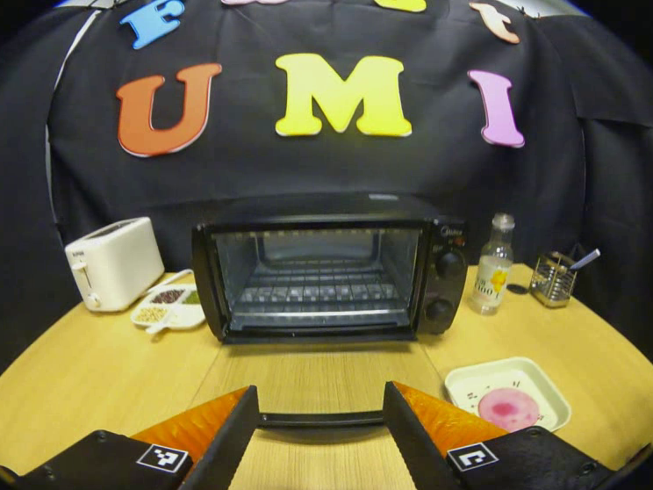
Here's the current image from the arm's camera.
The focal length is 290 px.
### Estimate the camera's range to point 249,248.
19.4 in

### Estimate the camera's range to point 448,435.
3.0 in

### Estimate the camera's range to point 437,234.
12.4 in

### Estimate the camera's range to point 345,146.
27.8 in

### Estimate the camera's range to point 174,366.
12.6 in

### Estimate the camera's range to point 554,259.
17.8 in

